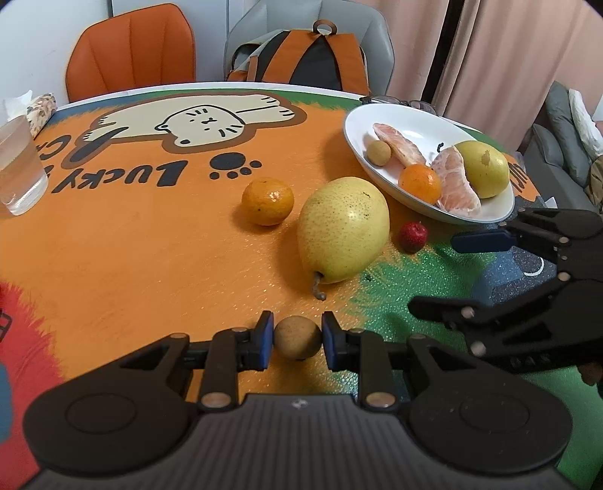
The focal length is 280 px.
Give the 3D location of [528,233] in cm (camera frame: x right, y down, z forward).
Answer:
(16.3, -1.3, 14.9)

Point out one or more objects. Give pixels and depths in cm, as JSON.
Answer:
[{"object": "bench", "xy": [151, 234], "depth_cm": 21.1}]

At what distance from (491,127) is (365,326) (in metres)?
1.893

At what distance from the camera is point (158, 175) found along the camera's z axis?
254 millimetres

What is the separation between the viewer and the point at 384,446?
4.2 centimetres

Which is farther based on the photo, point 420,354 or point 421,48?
point 421,48

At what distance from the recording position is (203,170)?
26.2 centimetres

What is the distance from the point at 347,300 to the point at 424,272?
7.4 cm

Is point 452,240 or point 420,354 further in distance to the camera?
point 452,240

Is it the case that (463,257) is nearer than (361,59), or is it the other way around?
(463,257)

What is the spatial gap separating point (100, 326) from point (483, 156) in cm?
36.7

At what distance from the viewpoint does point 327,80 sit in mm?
567

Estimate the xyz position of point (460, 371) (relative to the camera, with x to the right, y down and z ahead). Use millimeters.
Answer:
(45, 34, 63)

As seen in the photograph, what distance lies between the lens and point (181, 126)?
0.313 metres

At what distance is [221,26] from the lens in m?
0.719

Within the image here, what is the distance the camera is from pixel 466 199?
8.33 inches

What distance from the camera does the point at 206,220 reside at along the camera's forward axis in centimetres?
22.5

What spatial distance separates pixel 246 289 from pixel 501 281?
230 mm
